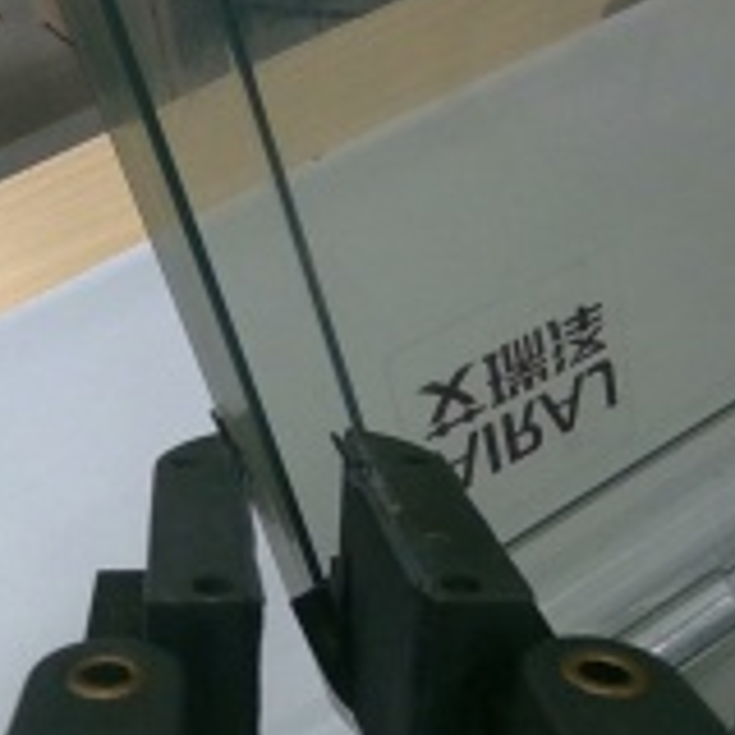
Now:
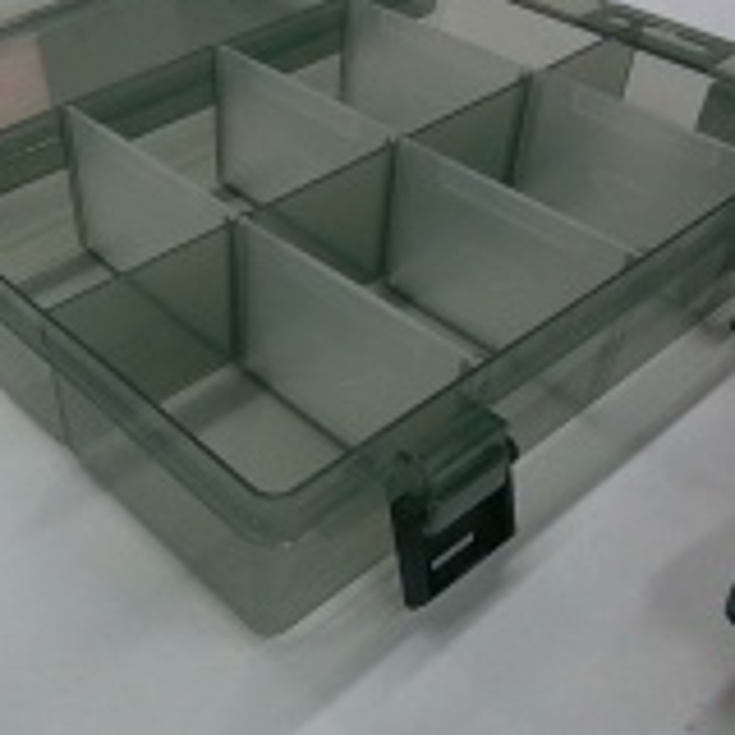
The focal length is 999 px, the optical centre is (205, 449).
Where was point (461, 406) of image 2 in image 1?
out of view
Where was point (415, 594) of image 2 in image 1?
out of view
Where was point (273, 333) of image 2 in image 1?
out of view
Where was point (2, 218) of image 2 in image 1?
out of view
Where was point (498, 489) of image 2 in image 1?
out of view
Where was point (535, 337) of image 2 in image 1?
out of view
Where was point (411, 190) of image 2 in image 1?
out of view
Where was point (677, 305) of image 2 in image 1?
out of view
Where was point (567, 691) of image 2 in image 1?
out of view
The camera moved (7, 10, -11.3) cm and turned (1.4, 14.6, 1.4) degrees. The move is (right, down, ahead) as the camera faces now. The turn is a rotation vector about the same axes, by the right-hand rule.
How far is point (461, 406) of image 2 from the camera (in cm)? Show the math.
In image 1: out of view, so can't triangulate
Depth by eye ≈ 17.0 cm
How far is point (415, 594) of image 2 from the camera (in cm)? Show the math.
In image 1: out of view, so can't triangulate
Depth by eye ≈ 18.0 cm
